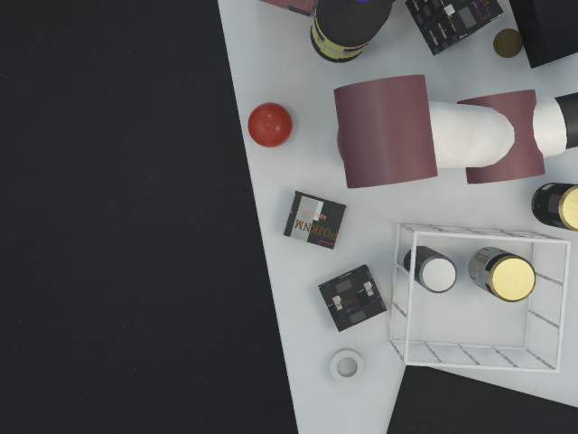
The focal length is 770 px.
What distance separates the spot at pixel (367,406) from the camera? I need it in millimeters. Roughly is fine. Depth: 1202 millimeters.
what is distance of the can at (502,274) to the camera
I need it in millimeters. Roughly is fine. 1069 millimeters or so.
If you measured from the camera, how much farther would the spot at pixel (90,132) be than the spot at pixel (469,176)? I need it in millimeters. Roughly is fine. It's 1040 millimeters deeper.
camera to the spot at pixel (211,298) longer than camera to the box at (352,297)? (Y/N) Y
